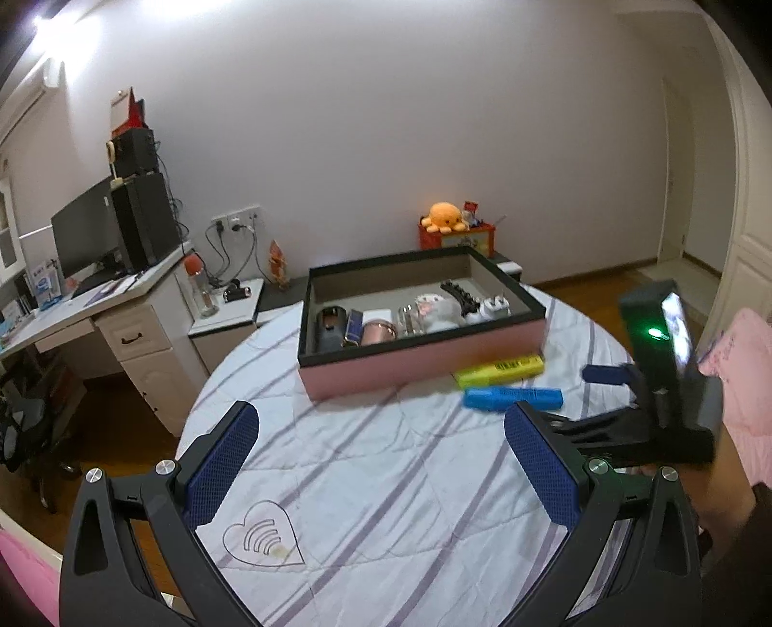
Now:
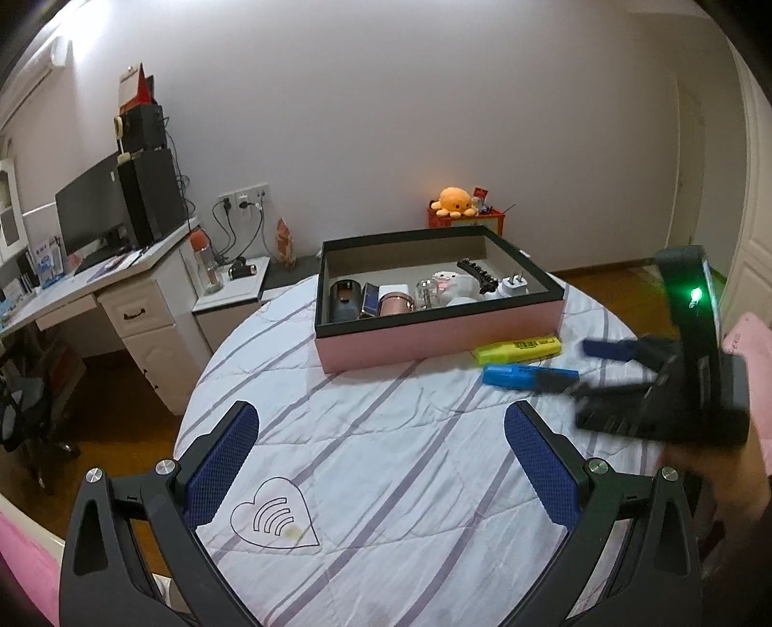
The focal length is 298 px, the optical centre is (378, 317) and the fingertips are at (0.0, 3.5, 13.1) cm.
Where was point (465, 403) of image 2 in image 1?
[445, 427]
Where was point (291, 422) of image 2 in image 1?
[279, 448]
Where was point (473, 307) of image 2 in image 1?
[453, 332]
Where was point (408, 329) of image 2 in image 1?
[390, 356]
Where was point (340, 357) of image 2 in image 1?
[325, 384]
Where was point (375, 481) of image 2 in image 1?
[357, 504]
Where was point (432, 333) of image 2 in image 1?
[414, 358]
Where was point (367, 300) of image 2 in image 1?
[351, 328]
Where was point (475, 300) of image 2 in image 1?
[456, 324]
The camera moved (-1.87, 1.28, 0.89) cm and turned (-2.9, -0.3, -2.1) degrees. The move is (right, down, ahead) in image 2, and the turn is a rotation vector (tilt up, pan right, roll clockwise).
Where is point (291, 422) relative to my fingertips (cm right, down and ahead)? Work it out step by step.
In image 1: (279, 448)
Lens distortion: too large to triangulate
Depth by eye ≈ 24.9 cm
Right of the camera ≈ -7.8 cm
Down from the camera ≈ 9.5 cm
Offset = (right, down, depth) − fingertips = (-7.8, 9.5, 24.9) − (0.0, 3.5, 13.1) = (-7.8, 6.0, 11.8) cm
Between the fingers? no
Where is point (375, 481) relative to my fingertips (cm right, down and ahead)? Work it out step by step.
In image 1: (357, 504)
Lens distortion: too large to triangulate
Depth by eye ≈ 19.8 cm
Right of the camera ≈ -0.2 cm
Down from the camera ≈ 12.2 cm
Offset = (right, down, depth) − fingertips = (-0.2, 12.2, 19.8) − (0.0, 3.5, 13.1) = (-0.2, 8.7, 6.7) cm
Between the fingers? no
